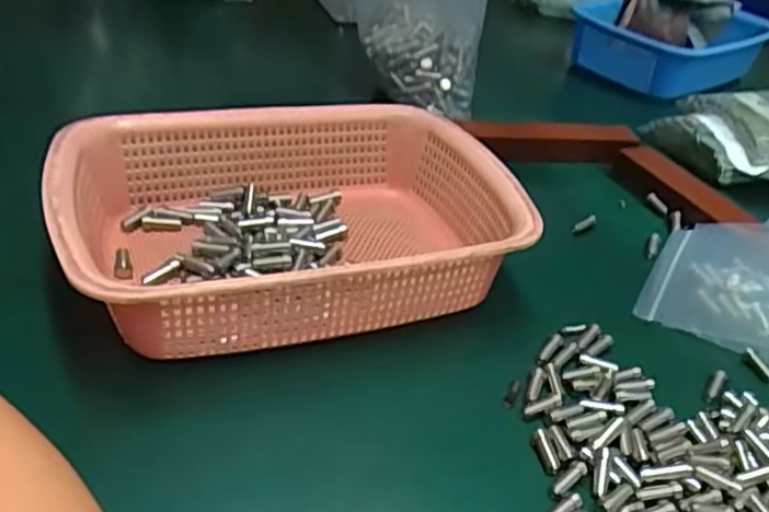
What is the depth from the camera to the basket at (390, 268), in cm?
51.4
